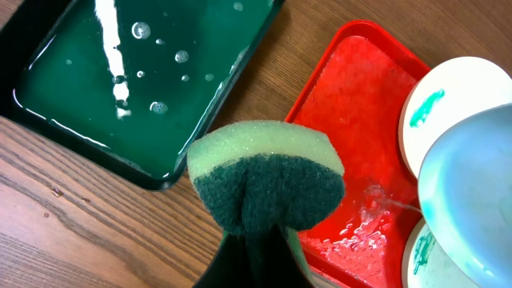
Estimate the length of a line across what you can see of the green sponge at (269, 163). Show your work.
True size ≈ 4.0 cm
Endpoints: (235, 234), (289, 124)
Apparent size = √((289 − 235)² + (234 − 124)²) = 123 px
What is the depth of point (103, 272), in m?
0.260
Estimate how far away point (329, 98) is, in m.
0.319
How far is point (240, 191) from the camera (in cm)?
7.7
